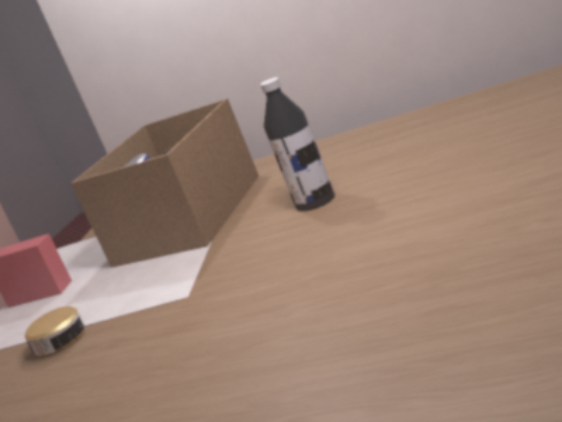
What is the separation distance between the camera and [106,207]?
1234 millimetres

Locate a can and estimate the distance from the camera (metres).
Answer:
[54, 331], 1.032 metres

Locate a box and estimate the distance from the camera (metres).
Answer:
[28,270], 1.250 metres

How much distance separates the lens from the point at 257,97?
5.371ft

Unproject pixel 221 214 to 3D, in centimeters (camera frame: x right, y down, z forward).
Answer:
(-10.5, 0.6, 128.4)

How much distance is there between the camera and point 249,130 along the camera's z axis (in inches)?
65.82

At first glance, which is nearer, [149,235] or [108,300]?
[108,300]

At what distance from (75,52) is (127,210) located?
60.9 centimetres

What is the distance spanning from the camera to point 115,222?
1243 millimetres

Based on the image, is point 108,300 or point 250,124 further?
point 250,124

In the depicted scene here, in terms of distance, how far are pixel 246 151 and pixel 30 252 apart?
460 mm

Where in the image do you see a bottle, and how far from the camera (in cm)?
[295, 149], 116.0 cm

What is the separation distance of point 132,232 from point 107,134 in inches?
22.09

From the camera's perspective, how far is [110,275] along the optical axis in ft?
4.127

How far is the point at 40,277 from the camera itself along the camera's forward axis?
125.2cm

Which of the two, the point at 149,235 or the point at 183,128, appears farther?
the point at 183,128

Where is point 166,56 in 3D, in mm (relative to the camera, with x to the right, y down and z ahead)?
(-260, -349, 1629)

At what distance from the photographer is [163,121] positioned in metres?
1.468

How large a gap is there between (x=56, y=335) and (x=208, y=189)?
0.369 m

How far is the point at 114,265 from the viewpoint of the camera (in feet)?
4.212
